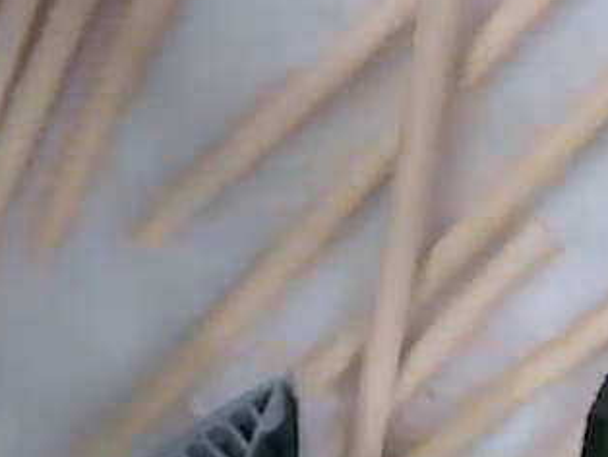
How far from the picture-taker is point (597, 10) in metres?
0.13

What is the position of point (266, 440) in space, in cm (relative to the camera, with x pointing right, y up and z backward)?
(-0.5, -2.9, -11.9)

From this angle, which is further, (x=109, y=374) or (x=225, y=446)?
(x=109, y=374)

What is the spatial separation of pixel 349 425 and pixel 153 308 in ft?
0.13

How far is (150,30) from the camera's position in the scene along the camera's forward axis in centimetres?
13.1

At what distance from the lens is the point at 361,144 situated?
0.445 ft

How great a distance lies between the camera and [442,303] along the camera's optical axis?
145 mm

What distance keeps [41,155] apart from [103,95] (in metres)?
0.01

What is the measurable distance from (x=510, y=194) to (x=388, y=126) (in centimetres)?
2.2

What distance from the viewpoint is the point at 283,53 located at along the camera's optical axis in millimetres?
131

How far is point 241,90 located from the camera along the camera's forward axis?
5.26 inches

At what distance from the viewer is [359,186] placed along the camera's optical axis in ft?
0.45

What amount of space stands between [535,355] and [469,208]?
0.03 meters

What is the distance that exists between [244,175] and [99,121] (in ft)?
0.08

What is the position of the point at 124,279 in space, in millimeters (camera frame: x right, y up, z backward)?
(-30, -9, -147)

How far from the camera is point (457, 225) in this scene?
13.9 cm

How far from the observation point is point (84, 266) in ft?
0.48

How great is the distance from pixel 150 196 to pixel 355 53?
0.132 ft

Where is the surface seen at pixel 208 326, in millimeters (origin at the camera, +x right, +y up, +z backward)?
(-16, -17, -149)
